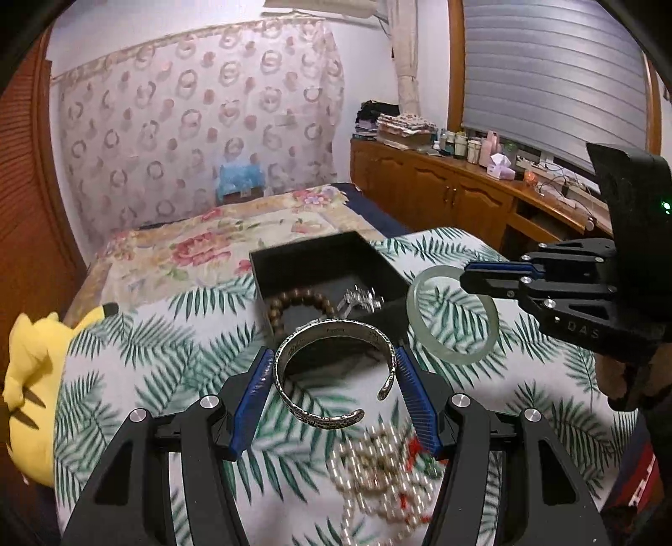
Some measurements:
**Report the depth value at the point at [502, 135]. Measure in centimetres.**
Depth: 124.0 centimetres.

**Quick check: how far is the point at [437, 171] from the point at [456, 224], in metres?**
That's roughly 0.348 metres.

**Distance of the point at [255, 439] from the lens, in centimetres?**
Estimated at 16.8 centimetres.

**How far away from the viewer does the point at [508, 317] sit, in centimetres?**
Roughly 27.0 centimetres.

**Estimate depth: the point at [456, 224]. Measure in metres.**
1.351 metres or so.

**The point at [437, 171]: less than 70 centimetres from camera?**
no

